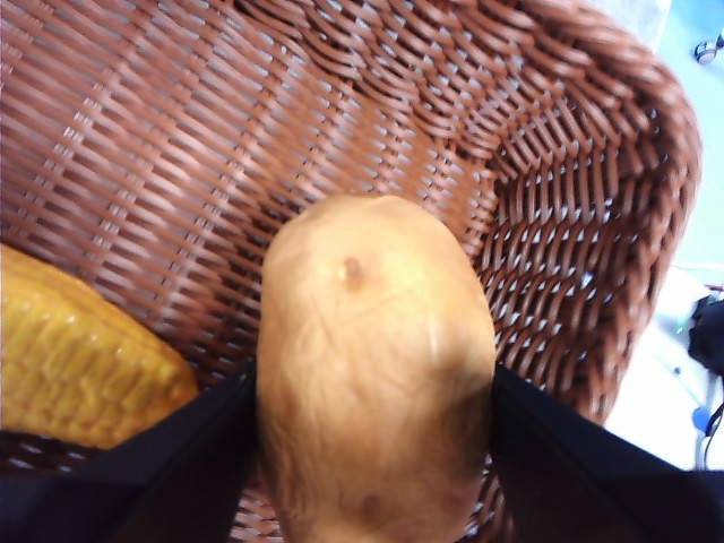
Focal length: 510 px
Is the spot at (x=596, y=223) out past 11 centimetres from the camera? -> yes
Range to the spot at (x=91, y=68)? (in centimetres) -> 16.7 centimetres
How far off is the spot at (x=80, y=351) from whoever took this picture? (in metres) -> 0.137 metres
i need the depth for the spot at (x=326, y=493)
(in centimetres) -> 10.1 centimetres
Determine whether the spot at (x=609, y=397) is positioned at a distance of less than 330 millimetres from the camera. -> yes
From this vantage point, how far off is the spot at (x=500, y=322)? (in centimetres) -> 20.5 centimetres
